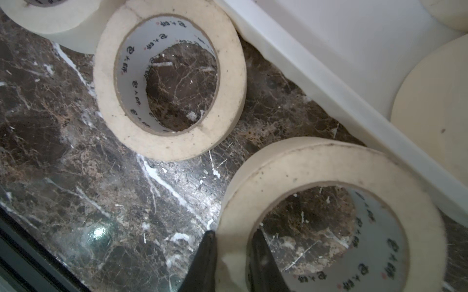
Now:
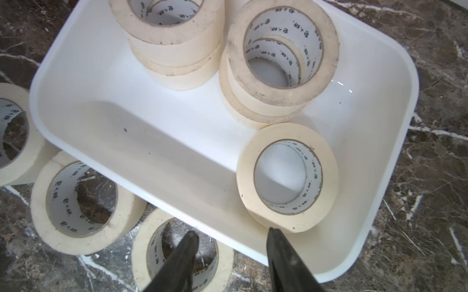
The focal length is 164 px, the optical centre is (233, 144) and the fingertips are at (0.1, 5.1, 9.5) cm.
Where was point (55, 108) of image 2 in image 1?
out of view
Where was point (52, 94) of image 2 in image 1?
out of view
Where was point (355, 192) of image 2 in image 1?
out of view
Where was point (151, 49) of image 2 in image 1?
out of view
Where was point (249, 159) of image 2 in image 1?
out of view
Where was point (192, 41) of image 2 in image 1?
out of view
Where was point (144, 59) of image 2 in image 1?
out of view
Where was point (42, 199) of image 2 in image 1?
[108, 65]
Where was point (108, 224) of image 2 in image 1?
[198, 126]
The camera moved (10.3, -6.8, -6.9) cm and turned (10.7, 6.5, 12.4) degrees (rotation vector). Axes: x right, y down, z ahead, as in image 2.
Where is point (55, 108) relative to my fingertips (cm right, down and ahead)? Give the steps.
In image 1: out of view, so can't triangulate
Depth by eye ~ 17.0 cm
Right of the camera ~ -18.5 cm
Down from the camera ~ -3.5 cm
Offset = (right, down, depth) - fingertips = (-18.5, -3.5, 17.0) - (0.1, 5.1, 9.5) = (-18.6, -8.6, 7.5) cm
Between the fingers? no
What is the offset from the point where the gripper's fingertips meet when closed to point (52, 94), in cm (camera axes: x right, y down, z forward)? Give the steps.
In image 1: out of view, so can't triangulate
Depth by eye ~ 16.9 cm
Right of the camera ~ -18.7 cm
Down from the camera ~ -4.9 cm
Offset = (right, down, depth) - fingertips = (-18.7, -4.9, 16.9) - (0.1, 5.1, 9.5) = (-18.8, -10.0, 7.4) cm
Between the fingers? no
